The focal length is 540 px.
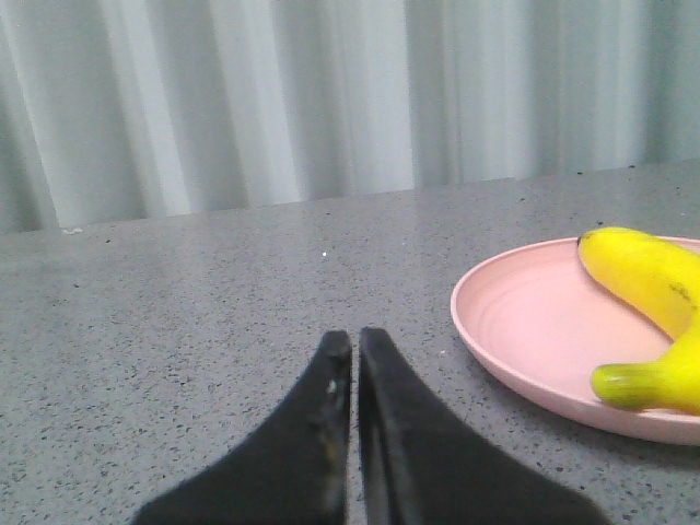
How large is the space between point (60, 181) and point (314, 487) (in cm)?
71.9

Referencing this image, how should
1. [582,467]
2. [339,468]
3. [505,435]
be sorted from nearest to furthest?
[339,468] → [582,467] → [505,435]

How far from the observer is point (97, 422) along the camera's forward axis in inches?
11.39

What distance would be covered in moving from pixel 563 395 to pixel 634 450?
0.041 meters

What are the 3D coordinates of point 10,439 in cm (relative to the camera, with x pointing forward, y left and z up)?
(28.4, 17.8, -10.4)

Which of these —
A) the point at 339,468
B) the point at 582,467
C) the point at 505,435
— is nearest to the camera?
the point at 339,468

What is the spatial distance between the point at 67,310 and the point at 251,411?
240 mm

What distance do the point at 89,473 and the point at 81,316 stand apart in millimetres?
200

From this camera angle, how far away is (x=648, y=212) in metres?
0.502

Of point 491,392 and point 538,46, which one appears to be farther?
point 538,46

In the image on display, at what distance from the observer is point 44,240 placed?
25.77 inches

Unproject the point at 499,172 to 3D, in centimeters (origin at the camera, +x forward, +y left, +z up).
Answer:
(68.5, -18.8, 8.7)

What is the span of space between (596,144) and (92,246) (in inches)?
24.00

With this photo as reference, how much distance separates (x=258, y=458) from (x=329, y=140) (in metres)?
0.642

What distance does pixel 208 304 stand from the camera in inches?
16.47

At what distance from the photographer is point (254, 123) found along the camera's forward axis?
2.206ft

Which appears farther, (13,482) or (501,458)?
(13,482)

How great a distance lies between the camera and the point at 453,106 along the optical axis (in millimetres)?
673

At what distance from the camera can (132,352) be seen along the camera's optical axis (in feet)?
1.178

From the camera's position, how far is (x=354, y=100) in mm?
670

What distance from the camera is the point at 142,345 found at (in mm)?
368

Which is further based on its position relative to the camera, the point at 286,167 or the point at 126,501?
the point at 286,167

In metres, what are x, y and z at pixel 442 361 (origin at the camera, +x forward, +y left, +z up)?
(0.305, -0.052, -0.068)
